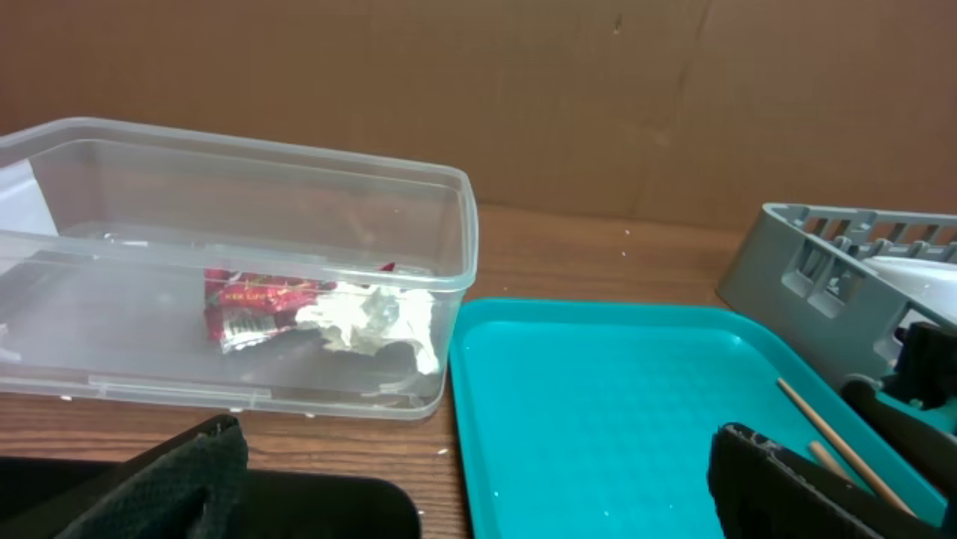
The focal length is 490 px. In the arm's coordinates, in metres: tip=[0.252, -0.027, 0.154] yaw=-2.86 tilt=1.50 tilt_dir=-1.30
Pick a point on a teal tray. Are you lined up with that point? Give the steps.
Teal tray: at (600, 387)
Where the gripper would land, going straight down: below the picture
Offset right in the picture ≈ 0.120 m
Offset up in the picture ≈ 0.205 m
Picture right, in the arm's axes = (cos(yaw), sin(yaw)) = (cos(-2.86), sin(-2.86)) = (-0.961, -0.278)
Picture up, in the arm's axes = (-sin(yaw), cos(yaw)) = (0.278, -0.961)
Move = offset right × picture right + offset up × picture up = 0.120 × (-0.961, -0.278) + 0.205 × (0.278, -0.961) = (-0.058, -0.230) m
Target = tip + move = (0.252, -0.027) + (-0.058, -0.230) = (0.194, -0.257) m
Length of the move = √((-0.058)² + (-0.230)²) = 0.237 m
Lined up (within 0.02 m)? 0.237 ≥ 0.02, so no
